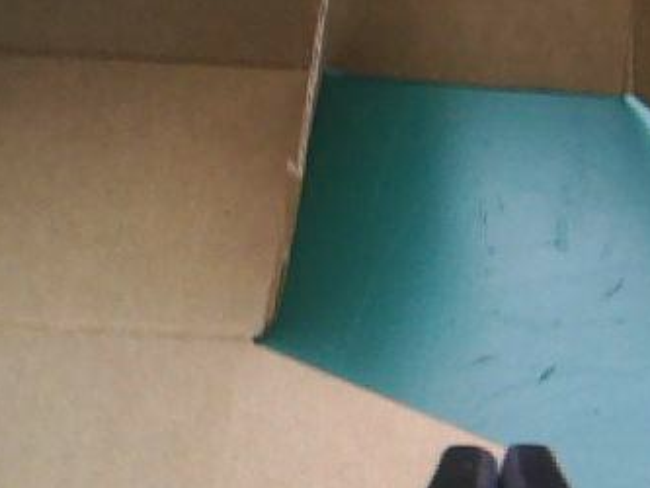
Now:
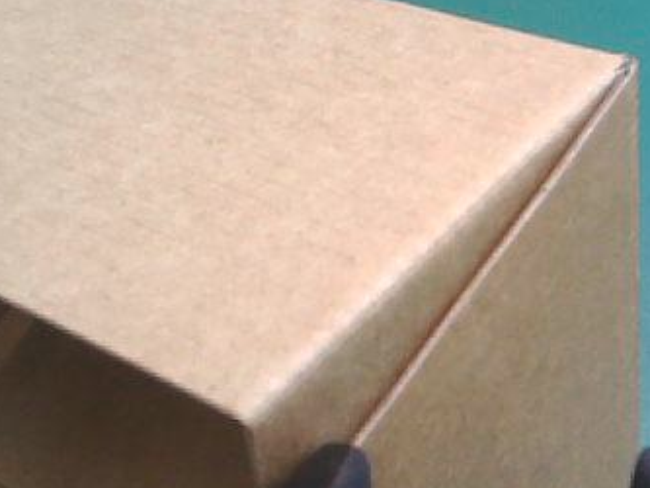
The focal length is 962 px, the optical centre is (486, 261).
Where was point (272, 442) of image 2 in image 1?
moved
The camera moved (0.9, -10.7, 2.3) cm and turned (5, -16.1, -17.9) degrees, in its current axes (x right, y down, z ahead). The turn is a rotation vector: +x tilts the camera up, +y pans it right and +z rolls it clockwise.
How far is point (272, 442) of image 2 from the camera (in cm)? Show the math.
Match in image 1: it moved, so can't triangulate
Depth ≈ 11.5 cm
